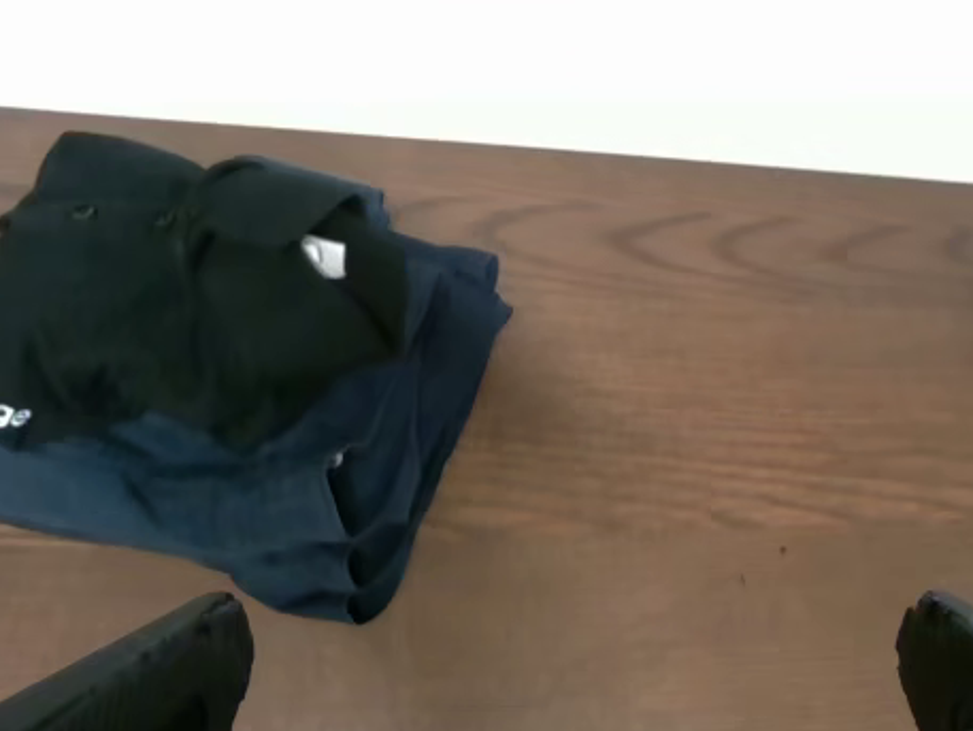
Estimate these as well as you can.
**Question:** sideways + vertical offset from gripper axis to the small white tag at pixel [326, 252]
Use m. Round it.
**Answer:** You'd move 0.15 meters left and 0.04 meters down.

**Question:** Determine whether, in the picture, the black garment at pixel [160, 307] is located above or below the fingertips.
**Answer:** In the picture, the black garment at pixel [160, 307] is above the fingertips.

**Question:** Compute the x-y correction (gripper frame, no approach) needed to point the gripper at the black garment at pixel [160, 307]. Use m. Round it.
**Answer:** Move 0.21 meters left and 0.05 meters down.

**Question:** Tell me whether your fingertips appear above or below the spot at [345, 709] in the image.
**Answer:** The fingertips appear above the spot at [345, 709] in the image.

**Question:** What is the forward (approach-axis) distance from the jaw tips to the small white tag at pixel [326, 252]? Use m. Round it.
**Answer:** Roughly 0.33 meters.

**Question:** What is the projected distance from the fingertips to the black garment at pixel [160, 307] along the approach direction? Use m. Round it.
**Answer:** 0.26 meters from the fingertips.

